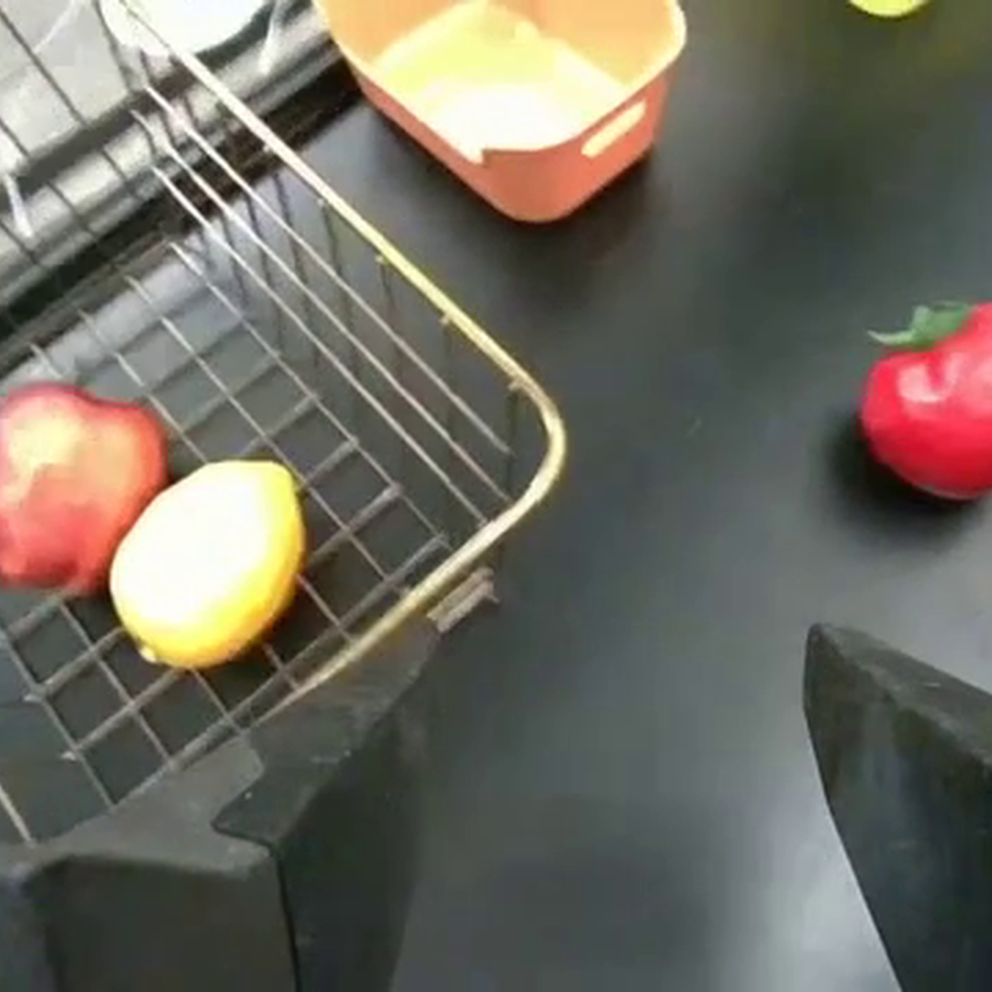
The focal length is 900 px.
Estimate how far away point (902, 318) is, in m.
0.37
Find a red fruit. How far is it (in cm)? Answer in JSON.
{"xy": [974, 387], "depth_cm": 28.6}
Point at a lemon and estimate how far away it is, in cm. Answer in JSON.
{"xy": [202, 574], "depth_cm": 29.2}
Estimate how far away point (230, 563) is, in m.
0.30
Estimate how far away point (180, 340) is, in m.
0.39
